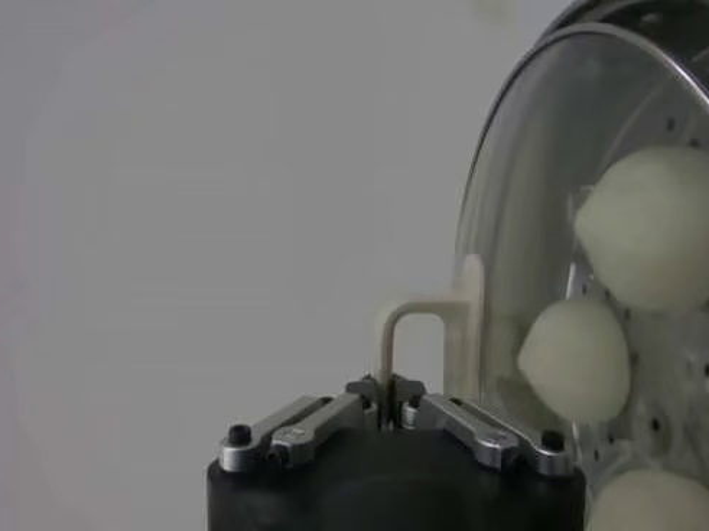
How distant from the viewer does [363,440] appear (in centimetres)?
16.8

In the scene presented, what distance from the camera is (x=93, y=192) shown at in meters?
0.54

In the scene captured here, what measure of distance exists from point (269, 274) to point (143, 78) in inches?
10.27

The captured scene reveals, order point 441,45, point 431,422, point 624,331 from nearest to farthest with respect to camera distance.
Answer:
1. point 431,422
2. point 624,331
3. point 441,45

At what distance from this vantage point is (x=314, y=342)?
55.7cm

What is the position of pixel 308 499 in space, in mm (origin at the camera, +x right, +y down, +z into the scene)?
(-13, 65, 132)

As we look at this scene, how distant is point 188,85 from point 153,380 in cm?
34.0

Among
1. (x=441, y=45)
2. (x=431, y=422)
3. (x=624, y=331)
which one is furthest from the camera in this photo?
(x=441, y=45)

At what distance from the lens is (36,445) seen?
55.7cm

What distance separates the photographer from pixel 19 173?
54.0 cm

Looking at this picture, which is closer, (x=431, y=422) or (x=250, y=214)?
(x=431, y=422)

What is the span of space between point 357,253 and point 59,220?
0.34 m

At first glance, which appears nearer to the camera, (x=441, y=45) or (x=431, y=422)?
(x=431, y=422)

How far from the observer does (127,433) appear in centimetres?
55.9

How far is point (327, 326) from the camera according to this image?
557mm

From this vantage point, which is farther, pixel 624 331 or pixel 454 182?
pixel 454 182

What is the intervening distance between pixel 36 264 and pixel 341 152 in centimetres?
37.1

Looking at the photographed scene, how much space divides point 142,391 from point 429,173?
16.56 inches

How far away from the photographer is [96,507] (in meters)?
0.56

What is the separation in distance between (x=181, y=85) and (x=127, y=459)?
0.44 metres

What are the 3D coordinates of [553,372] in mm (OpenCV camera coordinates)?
(120, 65, 282)

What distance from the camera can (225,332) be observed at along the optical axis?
55.8 centimetres

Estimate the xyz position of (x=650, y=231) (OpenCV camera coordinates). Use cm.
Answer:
(14.8, -1.7, 23.3)
